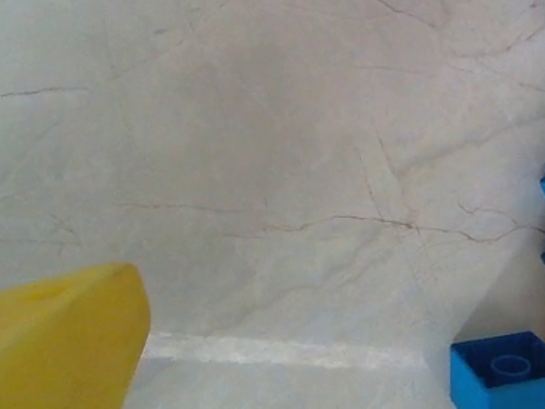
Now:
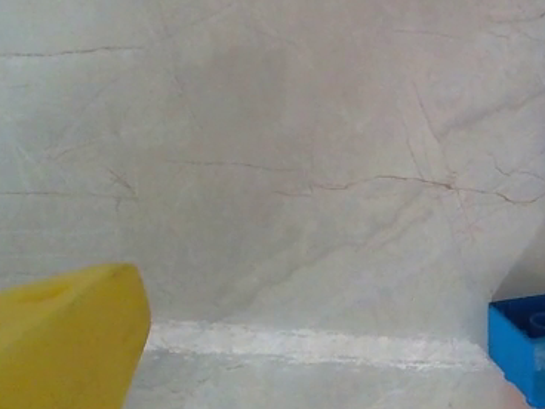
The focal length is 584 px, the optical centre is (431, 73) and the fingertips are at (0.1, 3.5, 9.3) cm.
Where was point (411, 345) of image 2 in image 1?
[370, 388]
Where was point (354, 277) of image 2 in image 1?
[310, 320]
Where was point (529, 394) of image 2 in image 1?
out of view
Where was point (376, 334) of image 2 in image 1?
[334, 376]
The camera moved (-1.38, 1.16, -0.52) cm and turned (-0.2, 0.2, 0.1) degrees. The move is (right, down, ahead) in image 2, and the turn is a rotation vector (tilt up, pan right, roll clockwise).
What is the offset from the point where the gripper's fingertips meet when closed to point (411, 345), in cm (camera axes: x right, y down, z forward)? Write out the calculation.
Same point in image 1: (370, 388)
Lens distortion: small
Without the rotation = (370, 388) rotated by (0.2, -0.2, -0.1) degrees = (369, 386)
Parallax in x = 369 - 411 = -42 px
Pixels from centre = 369 - 431 = -62 px
Depth = (focal length * move right - pixels from centre * move ahead) / parallax = (584 * (-1.38) - (-62) * (-0.52)) / (-42) = (-805.92 - 32.24) / (-42) = -838.16 / (-42) = 20.0 cm
Right of the camera = (x - centre x) * depth / focal length = (411 - 431) * 20.0 / 584 = -0.7 cm
Down from the camera = (y - centre y) * depth / focal length = (345 - 73) * 20.0 / 584 = 9.3 cm
From the fingertips = (right, down, depth) - fingertips = (-0.7, 9.3, 20.0) - (0.1, 3.5, 9.3) = (-0.8, 5.8, 10.7) cm
Between the fingers? no
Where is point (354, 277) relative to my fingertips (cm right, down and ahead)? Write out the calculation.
Same point in image 1: (310, 320)
Lens distortion: small
Without the rotation = (310, 320) rotated by (0.2, -0.2, -0.1) degrees = (308, 318)
Parallax in x = 308 - 354 = -46 px
Pixels from centre = 308 - 431 = -123 px
Depth = (focal length * move right - pixels from centre * move ahead) / parallax = (584 * (-1.38) - (-123) * (-0.52)) / (-46) = (-805.92 - 63.96) / (-46) = -869.88 / (-46) = 18.9 cm
Right of the camera = (x - centre x) * depth / focal length = (354 - 431) * 18.9 / 584 = -2.5 cm
Down from the camera = (y - centre y) * depth / focal length = (277 - 73) * 18.9 / 584 = 6.6 cm
From the fingertips = (right, down, depth) - fingertips = (-2.5, 6.6, 18.9) - (0.1, 3.5, 9.3) = (-2.6, 3.1, 9.6) cm
Between the fingers? no
